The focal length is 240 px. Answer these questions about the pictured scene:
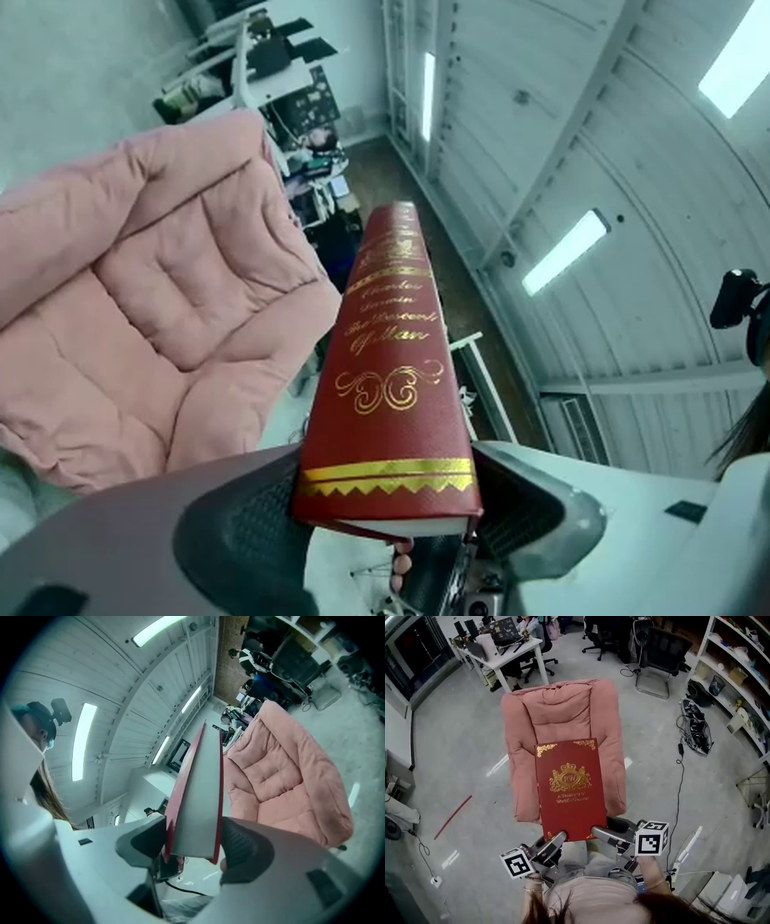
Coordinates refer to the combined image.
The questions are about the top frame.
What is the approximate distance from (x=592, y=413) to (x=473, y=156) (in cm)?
351.0

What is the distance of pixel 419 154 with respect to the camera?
4.003 metres

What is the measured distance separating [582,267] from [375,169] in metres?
3.773

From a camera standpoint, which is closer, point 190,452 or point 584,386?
point 190,452

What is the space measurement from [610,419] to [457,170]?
3859mm

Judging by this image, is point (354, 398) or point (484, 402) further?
point (484, 402)

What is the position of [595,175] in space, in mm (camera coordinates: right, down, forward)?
(1595, -1044, 1395)

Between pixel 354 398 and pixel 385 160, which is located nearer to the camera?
pixel 354 398

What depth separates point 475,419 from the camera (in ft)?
9.363

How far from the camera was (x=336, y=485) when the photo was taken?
72 mm

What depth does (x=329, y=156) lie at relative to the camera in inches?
71.16

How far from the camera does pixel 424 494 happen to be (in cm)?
6.5

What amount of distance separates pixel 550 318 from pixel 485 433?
1689mm

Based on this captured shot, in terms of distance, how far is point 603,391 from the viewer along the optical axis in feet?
6.073

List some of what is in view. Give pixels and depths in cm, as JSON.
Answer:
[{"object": "book", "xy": [389, 384], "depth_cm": 9.4}]

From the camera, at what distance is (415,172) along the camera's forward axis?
412.5 centimetres

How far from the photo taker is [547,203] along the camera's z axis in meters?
2.042

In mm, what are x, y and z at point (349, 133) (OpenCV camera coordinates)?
(-688, -3282, 4091)
